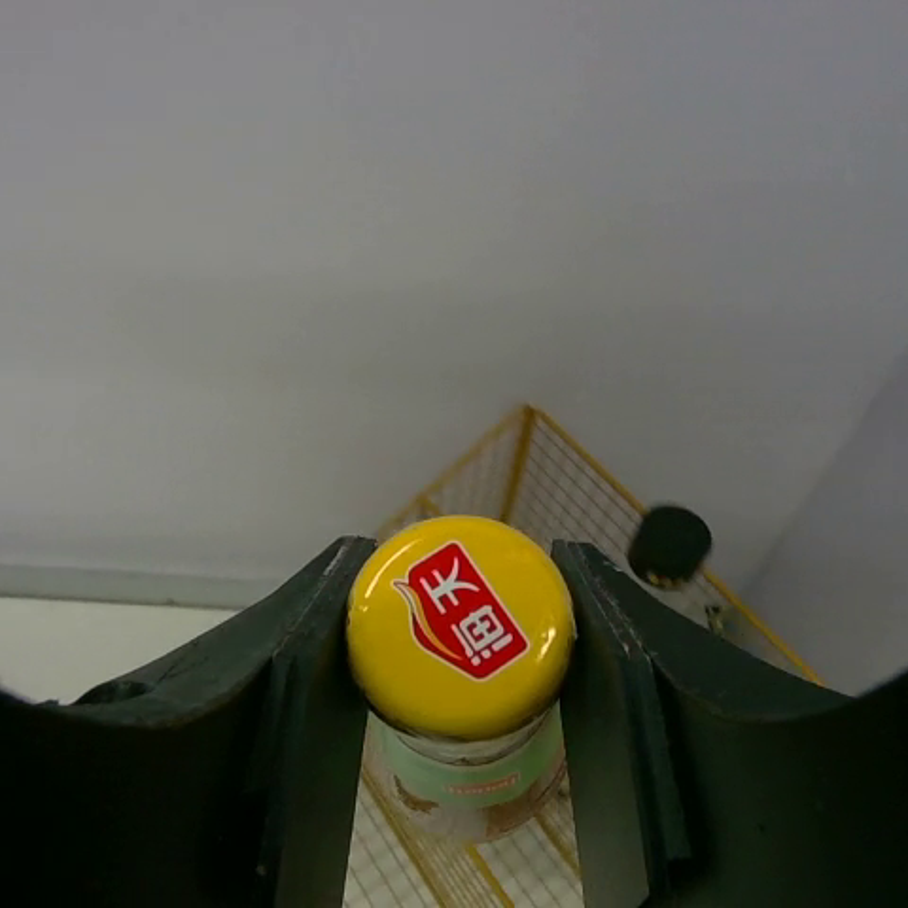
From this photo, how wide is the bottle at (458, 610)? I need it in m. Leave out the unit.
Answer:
0.021
